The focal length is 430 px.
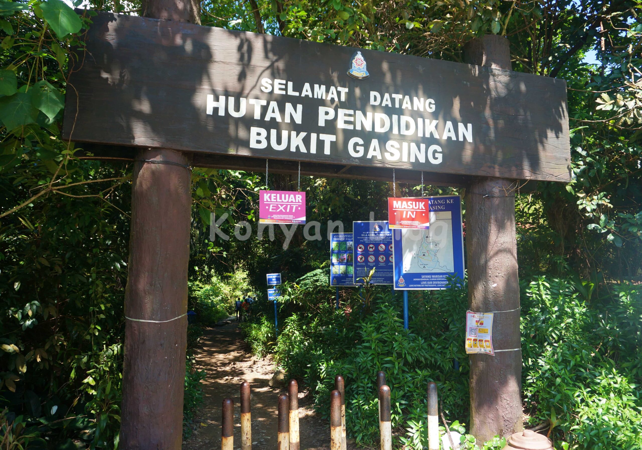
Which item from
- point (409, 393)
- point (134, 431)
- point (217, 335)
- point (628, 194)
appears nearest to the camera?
point (134, 431)

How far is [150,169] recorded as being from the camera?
3.50m

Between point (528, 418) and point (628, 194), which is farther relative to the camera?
point (628, 194)

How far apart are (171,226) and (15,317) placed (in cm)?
210

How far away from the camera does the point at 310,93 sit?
392 cm

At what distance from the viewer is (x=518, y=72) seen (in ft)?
14.6

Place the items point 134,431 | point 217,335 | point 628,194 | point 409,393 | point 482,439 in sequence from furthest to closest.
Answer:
1. point 217,335
2. point 628,194
3. point 409,393
4. point 482,439
5. point 134,431

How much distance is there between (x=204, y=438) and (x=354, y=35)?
19.6 ft

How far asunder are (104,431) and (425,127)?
166 inches

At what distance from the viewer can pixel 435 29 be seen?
5090mm

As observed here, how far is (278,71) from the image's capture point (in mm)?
3863

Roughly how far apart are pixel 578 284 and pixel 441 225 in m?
2.02

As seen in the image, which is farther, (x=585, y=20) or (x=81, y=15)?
(x=585, y=20)

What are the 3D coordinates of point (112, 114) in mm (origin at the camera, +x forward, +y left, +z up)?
(3449, 1671, 887)

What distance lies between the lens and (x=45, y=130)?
152 inches

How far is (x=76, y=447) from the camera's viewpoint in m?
3.88

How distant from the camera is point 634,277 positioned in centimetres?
621

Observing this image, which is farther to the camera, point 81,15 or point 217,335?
point 217,335

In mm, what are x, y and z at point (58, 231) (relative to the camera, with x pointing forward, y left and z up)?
(4082, 2489, -61)

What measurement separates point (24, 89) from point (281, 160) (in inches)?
80.8

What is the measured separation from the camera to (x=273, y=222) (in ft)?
12.8

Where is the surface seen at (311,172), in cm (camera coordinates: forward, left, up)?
(429, 10, 52)

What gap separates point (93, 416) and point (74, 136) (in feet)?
9.32
